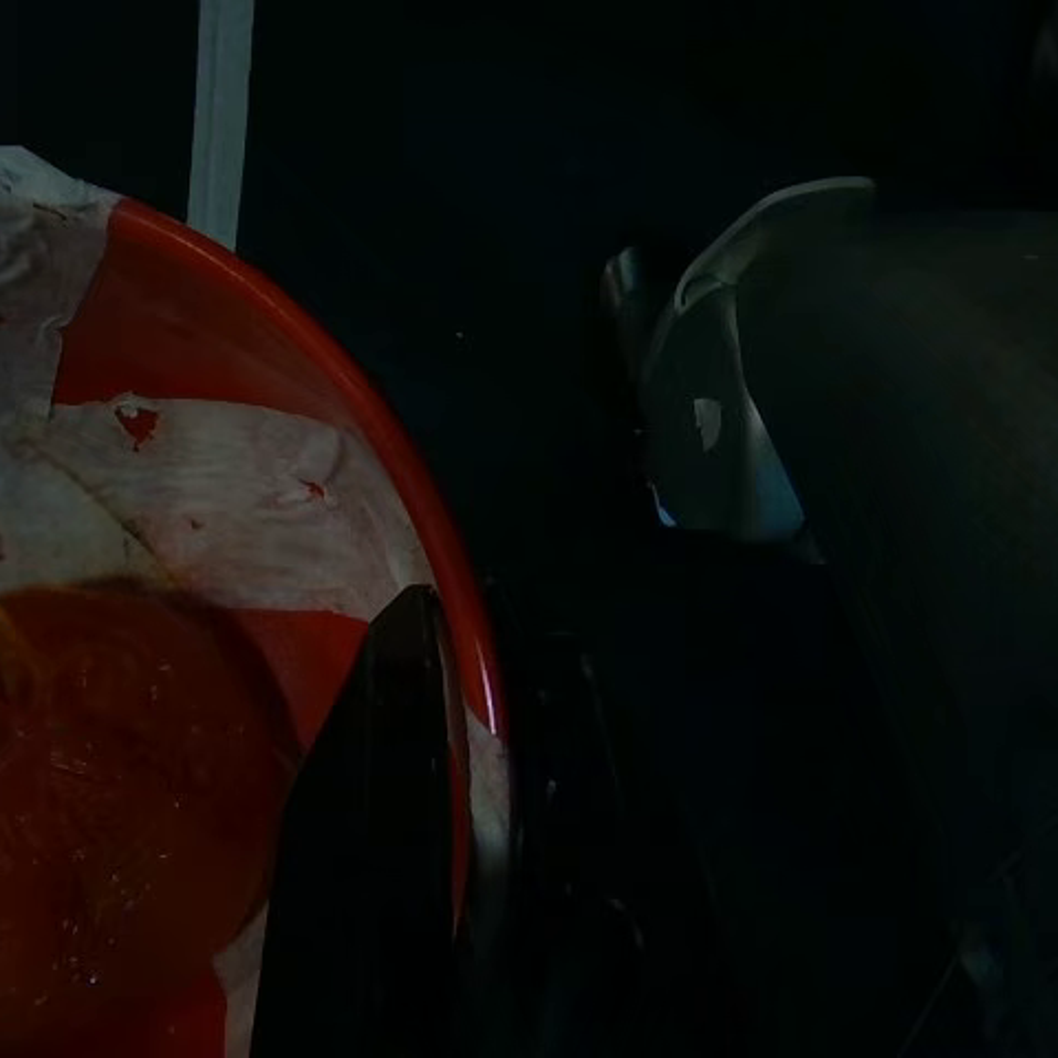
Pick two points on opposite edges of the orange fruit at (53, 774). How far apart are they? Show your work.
Real size ≈ 6.8 cm
Opposite edges: (13, 593), (106, 1015)
Apparent size = sqrt((106 - 13)^2 + (1015 - 593)^2) = 432 px
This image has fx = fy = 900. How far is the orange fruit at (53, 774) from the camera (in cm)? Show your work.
Depth = focal length * real size / apparent size = 900 * 6.8 / 432 = 14.2 cm
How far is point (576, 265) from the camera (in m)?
0.64
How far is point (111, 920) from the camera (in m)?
0.13
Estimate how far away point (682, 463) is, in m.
0.34
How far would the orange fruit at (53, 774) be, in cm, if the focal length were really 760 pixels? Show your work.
Depth = focal length * real size / apparent size = 760 * 6.8 / 432 = 12.0 cm
